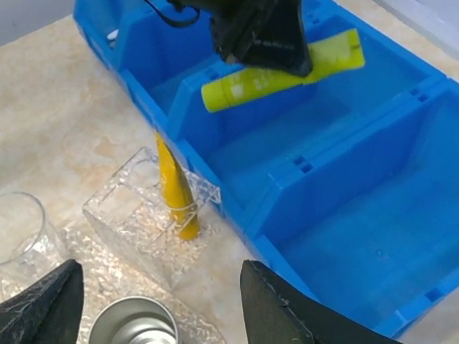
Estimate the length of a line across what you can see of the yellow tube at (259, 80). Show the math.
Actual size: about 14.3 cm
Opposite edges: (203, 99), (360, 47)
Size in pixels = sqrt((360 - 203)^2 + (99 - 47)^2) = 165 px
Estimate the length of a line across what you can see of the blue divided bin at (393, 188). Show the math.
Actual size: about 26.0 cm
Opposite edges: (241, 236), (376, 30)
Size in pixels = sqrt((376 - 241)^2 + (236 - 30)^2) = 246 px
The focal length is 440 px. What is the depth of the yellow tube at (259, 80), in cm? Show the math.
Distance = focal length * actual size / size in pixels = 440 * 14.3 / 165 = 38.1 cm
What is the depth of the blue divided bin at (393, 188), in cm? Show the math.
Distance = focal length * actual size / size in pixels = 440 * 26.0 / 246 = 46.5 cm
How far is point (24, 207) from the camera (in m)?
0.468
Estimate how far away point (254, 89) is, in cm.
40.3
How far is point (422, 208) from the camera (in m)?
0.463
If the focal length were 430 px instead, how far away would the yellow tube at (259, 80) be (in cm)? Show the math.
Distance = focal length * actual size / size in pixels = 430 * 14.3 / 165 = 37.3 cm
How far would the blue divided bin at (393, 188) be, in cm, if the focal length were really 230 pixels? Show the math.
Distance = focal length * actual size / size in pixels = 230 * 26.0 / 246 = 24.3 cm
